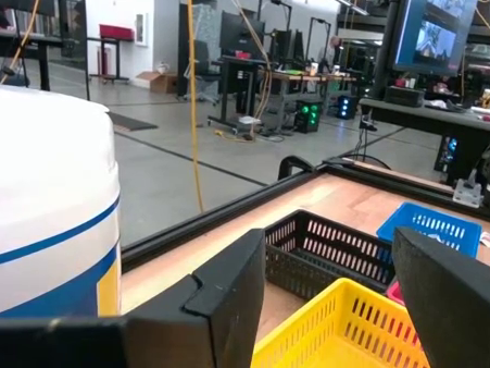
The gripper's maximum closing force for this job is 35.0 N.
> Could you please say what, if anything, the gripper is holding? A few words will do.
Nothing; it looks empty.
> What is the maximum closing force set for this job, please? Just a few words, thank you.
35.0 N
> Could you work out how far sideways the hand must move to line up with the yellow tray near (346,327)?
Right: 3.7 cm
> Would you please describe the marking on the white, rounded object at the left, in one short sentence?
It has blue bands running around it.
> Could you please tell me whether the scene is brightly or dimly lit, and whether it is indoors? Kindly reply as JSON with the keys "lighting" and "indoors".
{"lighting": "bright", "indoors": true}
